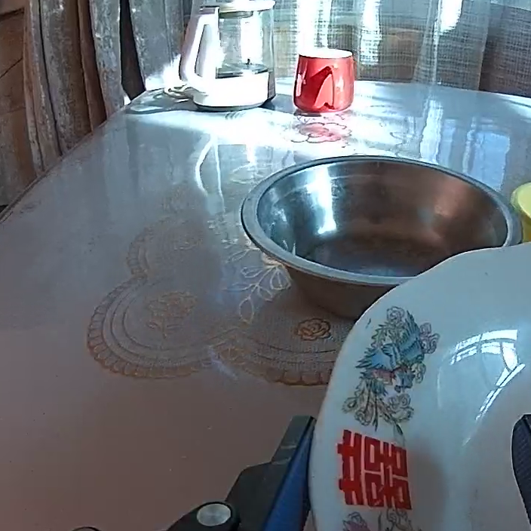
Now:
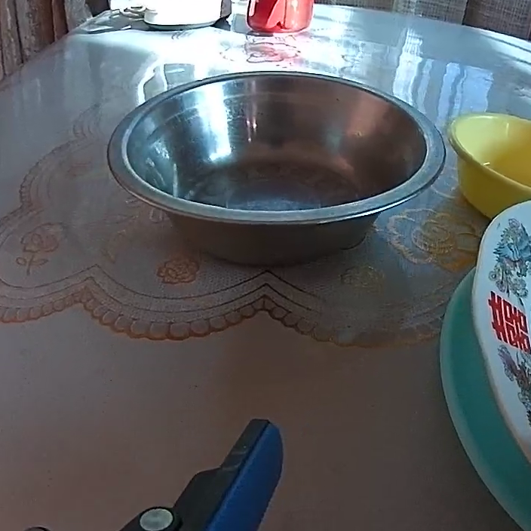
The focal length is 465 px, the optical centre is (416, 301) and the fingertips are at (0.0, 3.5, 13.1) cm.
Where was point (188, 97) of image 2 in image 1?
[299, 177]
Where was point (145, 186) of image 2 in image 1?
[287, 255]
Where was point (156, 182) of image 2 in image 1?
[288, 251]
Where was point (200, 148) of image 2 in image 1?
[310, 223]
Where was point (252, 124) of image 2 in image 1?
[354, 202]
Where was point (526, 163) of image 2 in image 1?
out of view
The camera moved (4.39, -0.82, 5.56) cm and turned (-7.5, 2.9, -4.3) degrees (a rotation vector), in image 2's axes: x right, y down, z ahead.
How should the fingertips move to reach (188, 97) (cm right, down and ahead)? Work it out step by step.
Match in image 1: (299, 177)
Lens distortion: too large to triangulate
Depth: about 23.8 cm
Right of the camera: about -13.9 cm
Down from the camera: about -12.4 cm
From the fingertips = (right, down, depth) - fingertips = (-13.9, -12.4, 23.8) - (0.0, 3.5, 13.1) = (-13.9, -15.9, 10.7) cm
Would closing now pinch that exact spot? no
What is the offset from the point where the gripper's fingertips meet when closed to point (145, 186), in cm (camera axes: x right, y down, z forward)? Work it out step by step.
Match in image 1: (287, 255)
Lens distortion: too large to triangulate
Depth: about 16.4 cm
Right of the camera: about -11.2 cm
Down from the camera: about -4.7 cm
From the fingertips = (right, down, depth) - fingertips = (-11.2, -4.7, 16.4) - (0.0, 3.5, 13.1) = (-11.2, -8.2, 3.3) cm
Would closing now pinch that exact spot? no
